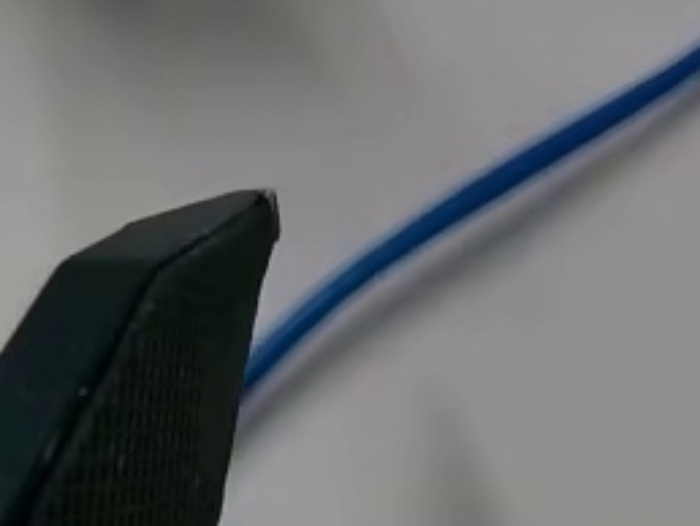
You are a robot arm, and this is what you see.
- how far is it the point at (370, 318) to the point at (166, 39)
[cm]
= 8.8
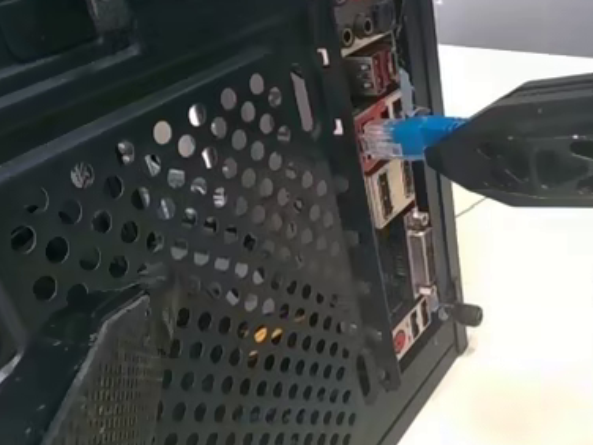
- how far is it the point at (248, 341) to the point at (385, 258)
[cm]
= 7.4
